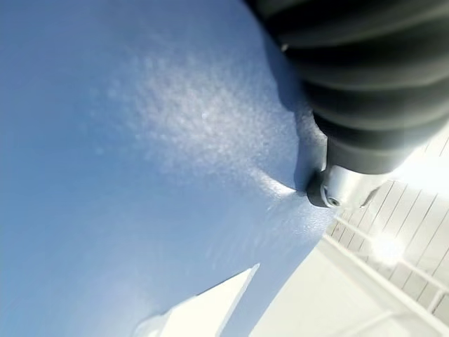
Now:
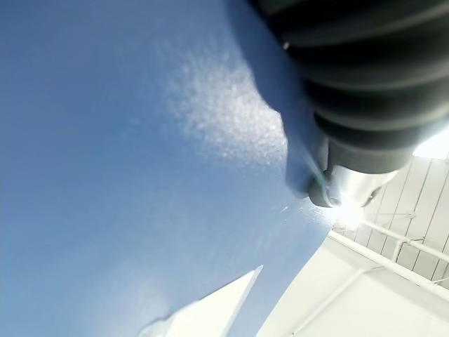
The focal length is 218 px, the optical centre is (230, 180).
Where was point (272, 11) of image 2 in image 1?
on the gripper
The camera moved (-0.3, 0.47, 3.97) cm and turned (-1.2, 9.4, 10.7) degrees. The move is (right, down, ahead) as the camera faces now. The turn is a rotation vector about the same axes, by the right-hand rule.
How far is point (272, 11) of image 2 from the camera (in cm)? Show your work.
Same point in image 1: it moves with the camera, so can't triangulate
Depth ≈ 5.2 cm
